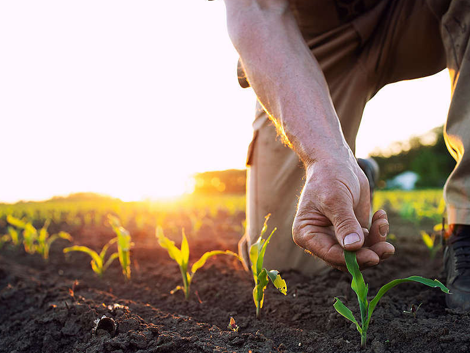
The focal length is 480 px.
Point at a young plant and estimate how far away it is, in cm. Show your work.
Position in the image: (364, 292)
Edges: (333, 306), (440, 281)
Span in pixels = sqrt((440 - 333)^2 + (306 - 281)^2) = 110 px
Physical span ≈ 12.3 cm
Distance = focal length * physical span / span in pixels = 480 * 12.3 / 110 = 53.7 cm
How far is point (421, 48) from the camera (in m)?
0.906
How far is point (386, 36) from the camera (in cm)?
90.4
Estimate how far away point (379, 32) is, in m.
0.924
